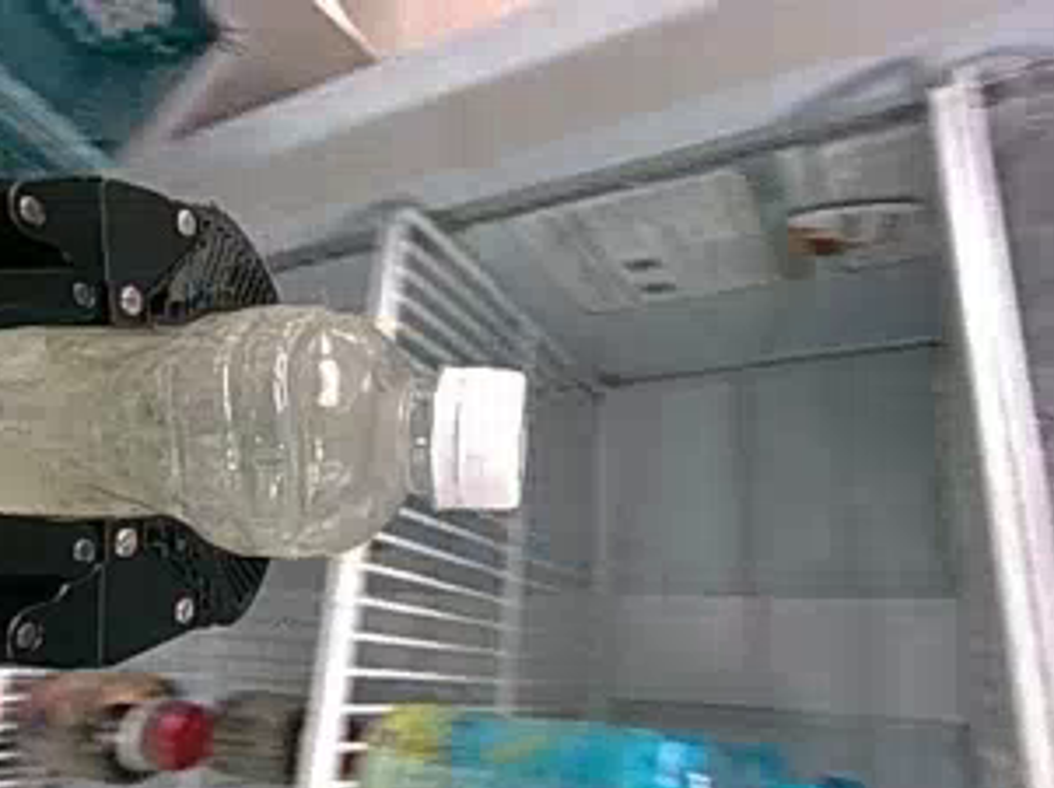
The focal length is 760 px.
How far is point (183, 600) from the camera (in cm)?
14.9
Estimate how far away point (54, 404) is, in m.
0.130
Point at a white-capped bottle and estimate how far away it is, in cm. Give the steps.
Position in the image: (257, 425)
Endpoints: (204, 320), (204, 534)
Size in the image = 534 - 320 = 214 px
True size: about 3.8 cm
Depth = focal length * true size / size in the image = 760 * 3.8 / 214 = 13.5 cm
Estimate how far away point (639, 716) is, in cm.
61.6
